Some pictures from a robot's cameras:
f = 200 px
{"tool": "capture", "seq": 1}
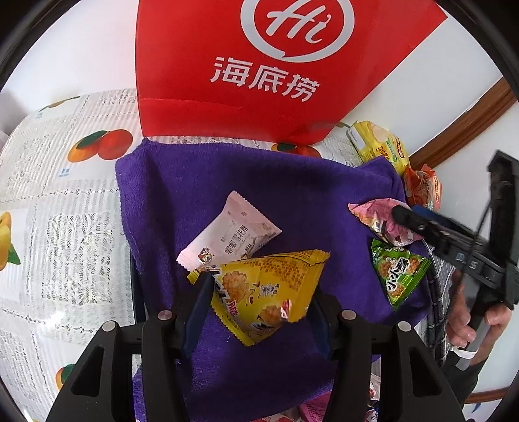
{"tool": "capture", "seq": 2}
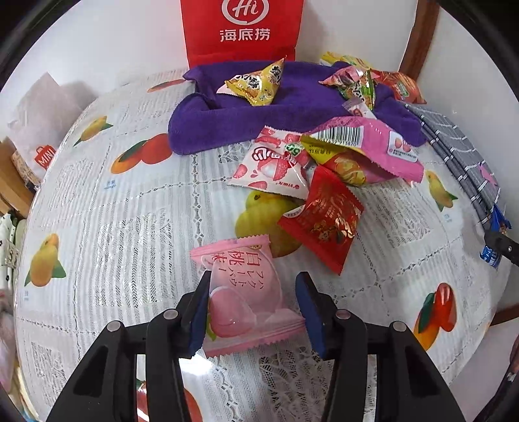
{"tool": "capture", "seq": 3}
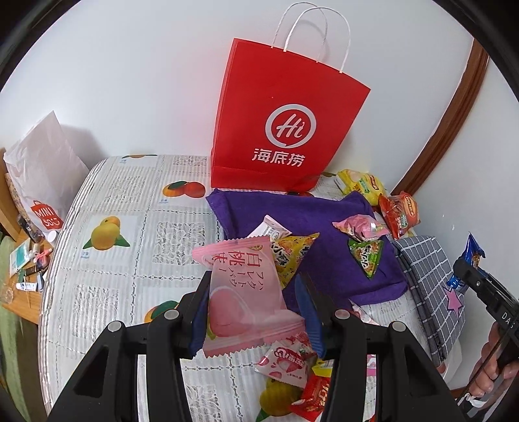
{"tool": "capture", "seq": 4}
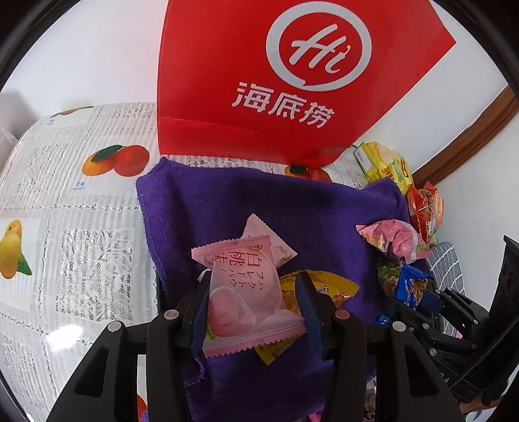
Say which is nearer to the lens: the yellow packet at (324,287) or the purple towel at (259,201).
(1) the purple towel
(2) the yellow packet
2
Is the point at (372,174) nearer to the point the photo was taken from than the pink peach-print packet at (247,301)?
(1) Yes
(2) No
2
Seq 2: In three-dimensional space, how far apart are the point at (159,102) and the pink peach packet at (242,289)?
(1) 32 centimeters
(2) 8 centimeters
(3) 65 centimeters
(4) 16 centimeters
1
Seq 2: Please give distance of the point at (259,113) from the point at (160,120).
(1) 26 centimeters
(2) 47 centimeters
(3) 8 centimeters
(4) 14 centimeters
4
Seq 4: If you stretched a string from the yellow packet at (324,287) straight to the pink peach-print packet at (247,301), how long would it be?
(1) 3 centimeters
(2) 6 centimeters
2
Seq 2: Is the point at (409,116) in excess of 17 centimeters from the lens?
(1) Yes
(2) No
1
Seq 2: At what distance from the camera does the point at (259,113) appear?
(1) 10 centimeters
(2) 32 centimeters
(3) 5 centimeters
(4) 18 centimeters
4
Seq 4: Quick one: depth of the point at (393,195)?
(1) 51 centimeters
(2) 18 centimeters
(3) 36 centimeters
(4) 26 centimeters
4
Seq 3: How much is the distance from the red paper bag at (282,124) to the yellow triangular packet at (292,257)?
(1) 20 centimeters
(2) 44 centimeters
1
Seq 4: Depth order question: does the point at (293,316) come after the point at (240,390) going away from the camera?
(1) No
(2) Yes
1
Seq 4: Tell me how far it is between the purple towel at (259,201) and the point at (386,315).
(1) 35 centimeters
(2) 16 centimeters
2
